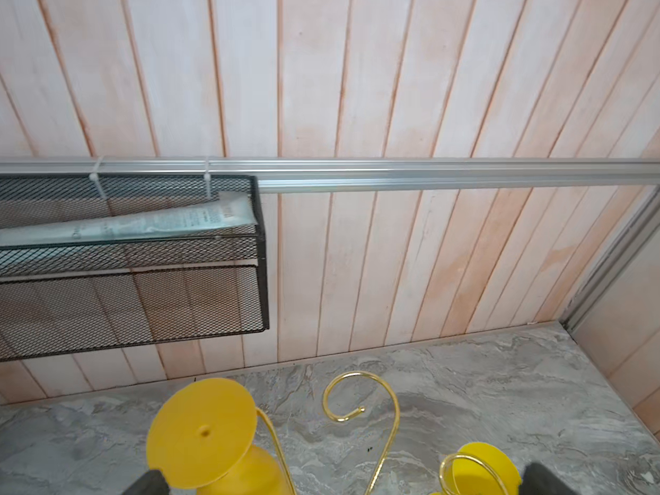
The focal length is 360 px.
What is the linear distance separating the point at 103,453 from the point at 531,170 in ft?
2.454

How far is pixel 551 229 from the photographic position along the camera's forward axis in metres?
0.649

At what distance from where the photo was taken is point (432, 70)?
0.447 meters

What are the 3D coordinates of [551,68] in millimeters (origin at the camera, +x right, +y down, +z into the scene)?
(287, -215, 470)

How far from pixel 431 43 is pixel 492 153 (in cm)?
18.3

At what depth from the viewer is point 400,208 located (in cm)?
55.5

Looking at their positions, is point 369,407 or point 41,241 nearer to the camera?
point 41,241

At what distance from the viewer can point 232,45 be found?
0.383m

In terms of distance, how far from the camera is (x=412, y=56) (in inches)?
17.09

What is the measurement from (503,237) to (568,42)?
287mm

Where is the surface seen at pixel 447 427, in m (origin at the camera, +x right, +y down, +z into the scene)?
(0.208, 0.299, 0.597)

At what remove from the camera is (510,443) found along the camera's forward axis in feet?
1.920

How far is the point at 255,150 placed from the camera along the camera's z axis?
0.448 metres

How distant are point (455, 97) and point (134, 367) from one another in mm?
618

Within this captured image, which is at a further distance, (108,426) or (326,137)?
(108,426)

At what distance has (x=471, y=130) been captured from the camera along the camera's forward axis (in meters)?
0.501

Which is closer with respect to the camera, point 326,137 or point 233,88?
point 233,88
